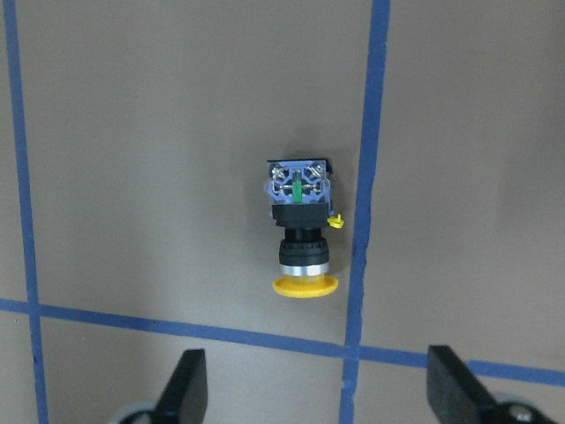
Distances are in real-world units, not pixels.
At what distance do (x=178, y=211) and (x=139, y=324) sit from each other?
3.53 inches

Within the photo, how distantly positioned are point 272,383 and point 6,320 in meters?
0.215

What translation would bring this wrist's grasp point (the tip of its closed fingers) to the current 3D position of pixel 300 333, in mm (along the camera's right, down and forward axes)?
(-1, 21, 108)

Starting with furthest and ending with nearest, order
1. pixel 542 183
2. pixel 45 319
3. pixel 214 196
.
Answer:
pixel 45 319, pixel 214 196, pixel 542 183

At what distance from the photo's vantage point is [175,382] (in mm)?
125

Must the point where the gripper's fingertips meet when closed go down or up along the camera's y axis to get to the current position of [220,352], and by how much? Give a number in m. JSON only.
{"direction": "down", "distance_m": 0.039}

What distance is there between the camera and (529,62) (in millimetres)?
217

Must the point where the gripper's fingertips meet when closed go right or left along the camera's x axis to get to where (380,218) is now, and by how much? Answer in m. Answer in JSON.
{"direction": "right", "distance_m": 0.046}

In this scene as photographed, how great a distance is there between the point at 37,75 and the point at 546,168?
326 mm

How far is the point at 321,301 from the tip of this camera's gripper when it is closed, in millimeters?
103

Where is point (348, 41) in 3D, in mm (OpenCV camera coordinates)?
(37, -99, 235)

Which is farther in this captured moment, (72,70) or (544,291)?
(72,70)

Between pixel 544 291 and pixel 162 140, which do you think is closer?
pixel 544 291

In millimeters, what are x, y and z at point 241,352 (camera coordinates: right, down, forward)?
(-29, 94, 280)

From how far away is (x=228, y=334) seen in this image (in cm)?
27.9

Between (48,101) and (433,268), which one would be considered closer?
(433,268)

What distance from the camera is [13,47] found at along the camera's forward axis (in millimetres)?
281

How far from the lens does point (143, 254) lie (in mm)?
284

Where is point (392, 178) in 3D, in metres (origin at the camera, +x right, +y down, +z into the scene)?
(0.064, -0.020, 0.242)

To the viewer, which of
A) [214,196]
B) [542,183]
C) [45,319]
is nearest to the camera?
[542,183]

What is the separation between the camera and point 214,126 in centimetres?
26.0

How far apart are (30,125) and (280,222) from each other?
0.645ft

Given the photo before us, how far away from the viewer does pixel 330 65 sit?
0.239 meters

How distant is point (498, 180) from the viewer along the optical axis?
0.230 metres

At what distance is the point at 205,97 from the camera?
25.8 cm

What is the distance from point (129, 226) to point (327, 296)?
14.3cm

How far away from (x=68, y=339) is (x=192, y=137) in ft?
0.600
